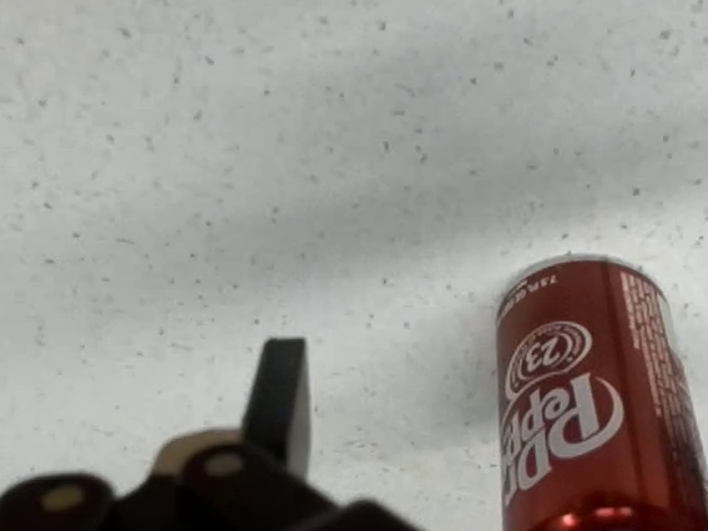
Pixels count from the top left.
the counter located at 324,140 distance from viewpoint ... 10.7 in
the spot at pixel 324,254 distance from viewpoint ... 11.8 in
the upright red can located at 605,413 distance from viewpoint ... 9.4 in
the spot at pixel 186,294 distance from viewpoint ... 12.6 in
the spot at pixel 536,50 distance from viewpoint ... 9.6 in
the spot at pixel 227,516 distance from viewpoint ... 4.1 in
